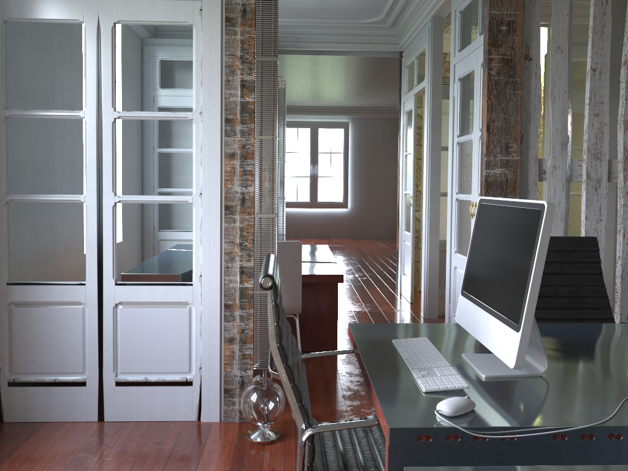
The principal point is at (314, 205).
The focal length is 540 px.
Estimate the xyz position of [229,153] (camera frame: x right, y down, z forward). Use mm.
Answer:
(-435, -267, 2782)

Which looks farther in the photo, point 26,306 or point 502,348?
point 26,306

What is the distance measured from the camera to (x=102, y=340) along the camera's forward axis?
2.82m

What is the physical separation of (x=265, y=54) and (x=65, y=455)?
2118 mm

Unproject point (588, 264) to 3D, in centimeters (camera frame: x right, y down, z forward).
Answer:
(125, 27, 248)

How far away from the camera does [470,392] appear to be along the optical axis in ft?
4.48

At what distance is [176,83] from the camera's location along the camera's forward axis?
9.17 ft

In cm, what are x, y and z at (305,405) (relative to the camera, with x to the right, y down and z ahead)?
(-2, 51, 137)

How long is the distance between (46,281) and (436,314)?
345cm

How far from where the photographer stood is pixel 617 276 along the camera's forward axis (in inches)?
112

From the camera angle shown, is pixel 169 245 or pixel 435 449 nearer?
pixel 435 449

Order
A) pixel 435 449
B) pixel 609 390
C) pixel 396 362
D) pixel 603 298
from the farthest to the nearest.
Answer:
pixel 603 298
pixel 396 362
pixel 609 390
pixel 435 449

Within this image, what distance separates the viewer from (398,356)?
1.65 m

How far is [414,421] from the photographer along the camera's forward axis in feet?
3.93

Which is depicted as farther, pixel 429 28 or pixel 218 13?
pixel 429 28

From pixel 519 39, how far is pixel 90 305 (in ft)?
8.44

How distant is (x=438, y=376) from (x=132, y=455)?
1710 mm

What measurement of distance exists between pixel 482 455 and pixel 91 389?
2.28 m

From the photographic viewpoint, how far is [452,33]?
423cm

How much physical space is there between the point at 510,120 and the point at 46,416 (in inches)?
111

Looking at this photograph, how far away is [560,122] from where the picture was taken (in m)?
2.79

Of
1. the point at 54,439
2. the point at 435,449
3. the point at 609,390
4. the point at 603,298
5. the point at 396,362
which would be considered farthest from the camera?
the point at 54,439

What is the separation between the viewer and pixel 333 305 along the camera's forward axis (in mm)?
4003
